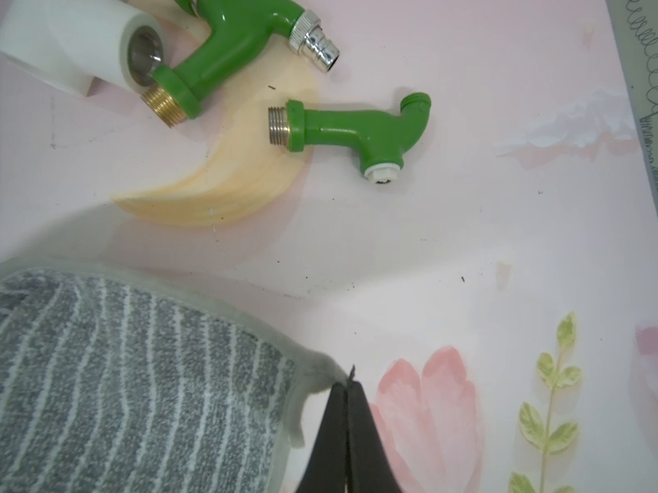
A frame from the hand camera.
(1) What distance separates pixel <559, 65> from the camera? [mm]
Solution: 217 millimeters
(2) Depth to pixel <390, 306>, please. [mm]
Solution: 185 millimeters
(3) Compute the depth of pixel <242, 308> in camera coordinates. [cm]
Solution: 17.2 centimeters
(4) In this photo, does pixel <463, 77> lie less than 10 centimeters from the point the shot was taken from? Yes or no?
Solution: no
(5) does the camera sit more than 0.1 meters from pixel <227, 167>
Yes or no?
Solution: yes
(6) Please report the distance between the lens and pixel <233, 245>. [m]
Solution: 0.174 meters
